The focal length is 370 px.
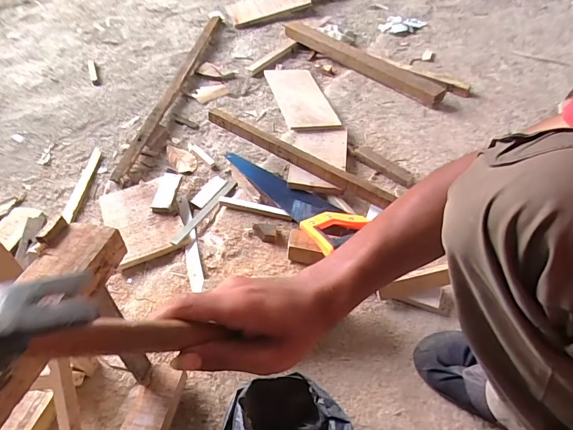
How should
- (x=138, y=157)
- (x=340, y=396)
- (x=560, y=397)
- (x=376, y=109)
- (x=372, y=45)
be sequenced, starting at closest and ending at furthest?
(x=560, y=397), (x=340, y=396), (x=138, y=157), (x=376, y=109), (x=372, y=45)

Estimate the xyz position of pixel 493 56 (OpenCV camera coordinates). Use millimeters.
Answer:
(645, -493, 1168)

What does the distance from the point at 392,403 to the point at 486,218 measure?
0.41 meters

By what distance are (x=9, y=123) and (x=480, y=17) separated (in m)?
1.59

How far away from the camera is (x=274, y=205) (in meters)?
0.77

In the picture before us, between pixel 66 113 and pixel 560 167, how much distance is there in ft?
3.80

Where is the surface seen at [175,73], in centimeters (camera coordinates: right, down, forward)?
(-33.2, -42.4, 112.4)

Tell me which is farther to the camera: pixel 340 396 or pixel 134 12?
pixel 134 12

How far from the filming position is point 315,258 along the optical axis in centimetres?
67.7

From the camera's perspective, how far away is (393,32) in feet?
4.16

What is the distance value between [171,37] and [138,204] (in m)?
0.81

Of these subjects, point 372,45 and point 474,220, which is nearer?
point 474,220

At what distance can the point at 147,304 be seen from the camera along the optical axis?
65.1 cm

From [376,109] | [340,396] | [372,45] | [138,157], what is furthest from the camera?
[372,45]

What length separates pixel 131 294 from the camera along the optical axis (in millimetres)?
673

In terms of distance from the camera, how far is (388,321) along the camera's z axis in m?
0.62

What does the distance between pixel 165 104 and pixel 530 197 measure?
3.142 feet

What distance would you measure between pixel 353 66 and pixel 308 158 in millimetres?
485

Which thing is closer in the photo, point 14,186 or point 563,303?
point 563,303

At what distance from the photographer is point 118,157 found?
3.008 ft

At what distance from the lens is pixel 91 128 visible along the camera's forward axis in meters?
1.00

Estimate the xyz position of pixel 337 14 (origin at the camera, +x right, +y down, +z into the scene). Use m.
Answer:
(0.188, -0.739, 1.379)

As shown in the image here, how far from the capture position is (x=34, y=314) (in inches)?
6.24
